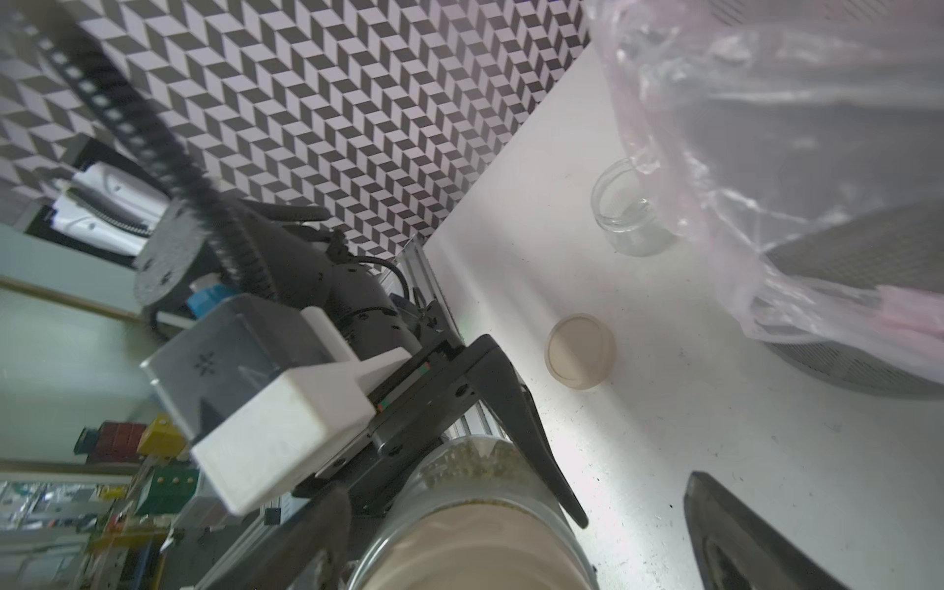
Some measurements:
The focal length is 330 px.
- Determine whether the lid at x=581, y=345 is narrower than 150 mm. Write 1 for yes and 0 for no.
- 1
- Give the depth of the lid at x=581, y=345 relative to the camera.
- 372 mm
